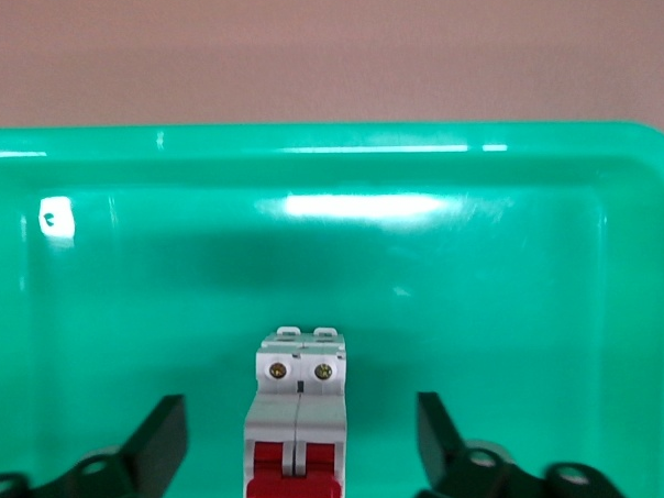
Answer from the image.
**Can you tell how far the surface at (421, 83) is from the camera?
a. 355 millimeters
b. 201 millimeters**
b

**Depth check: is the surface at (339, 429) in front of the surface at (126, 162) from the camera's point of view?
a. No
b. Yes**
b

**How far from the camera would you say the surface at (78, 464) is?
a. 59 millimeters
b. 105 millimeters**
b

